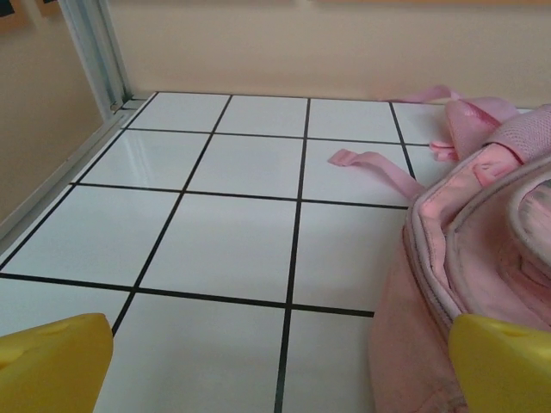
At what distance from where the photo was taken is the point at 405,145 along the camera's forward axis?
34.4 centimetres

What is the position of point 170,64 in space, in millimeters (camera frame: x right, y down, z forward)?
(-139, -195, 457)

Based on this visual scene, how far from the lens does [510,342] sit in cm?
7.4

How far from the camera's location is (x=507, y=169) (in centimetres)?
25.4

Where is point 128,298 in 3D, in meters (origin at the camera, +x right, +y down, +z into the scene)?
(-0.091, 0.057, 0.213)

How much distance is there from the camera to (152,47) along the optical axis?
0.45 metres

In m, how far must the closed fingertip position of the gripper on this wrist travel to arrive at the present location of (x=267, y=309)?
0.12

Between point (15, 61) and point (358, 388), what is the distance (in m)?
0.42

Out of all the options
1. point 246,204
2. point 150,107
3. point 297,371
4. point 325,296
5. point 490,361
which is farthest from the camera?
point 150,107

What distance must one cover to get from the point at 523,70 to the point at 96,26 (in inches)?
20.73

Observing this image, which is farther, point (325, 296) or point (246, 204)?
point (246, 204)

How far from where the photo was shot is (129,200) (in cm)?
28.4

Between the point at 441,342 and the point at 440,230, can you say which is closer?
the point at 441,342

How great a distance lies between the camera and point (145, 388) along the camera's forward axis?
0.17m

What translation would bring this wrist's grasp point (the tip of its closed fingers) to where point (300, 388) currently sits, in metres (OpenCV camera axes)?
(0.012, 0.058, 0.079)

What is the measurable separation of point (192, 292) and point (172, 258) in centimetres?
3.3

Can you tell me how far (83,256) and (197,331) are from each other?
0.351 feet

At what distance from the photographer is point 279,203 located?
279 mm

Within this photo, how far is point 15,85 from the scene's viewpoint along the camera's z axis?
33.5 cm

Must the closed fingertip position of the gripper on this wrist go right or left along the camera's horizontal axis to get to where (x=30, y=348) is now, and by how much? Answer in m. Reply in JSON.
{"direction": "left", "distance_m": 0.052}

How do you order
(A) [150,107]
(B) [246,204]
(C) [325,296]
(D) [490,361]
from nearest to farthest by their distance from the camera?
(D) [490,361], (C) [325,296], (B) [246,204], (A) [150,107]

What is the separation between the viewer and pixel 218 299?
21.3cm

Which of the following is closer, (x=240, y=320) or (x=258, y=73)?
(x=240, y=320)

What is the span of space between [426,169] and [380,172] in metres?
0.04

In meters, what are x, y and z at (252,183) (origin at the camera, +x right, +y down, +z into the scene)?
(-0.019, -0.022, 0.299)

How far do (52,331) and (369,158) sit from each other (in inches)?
11.28

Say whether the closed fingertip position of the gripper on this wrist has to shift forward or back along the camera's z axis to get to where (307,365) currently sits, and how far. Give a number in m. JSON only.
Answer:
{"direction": "forward", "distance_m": 0.088}
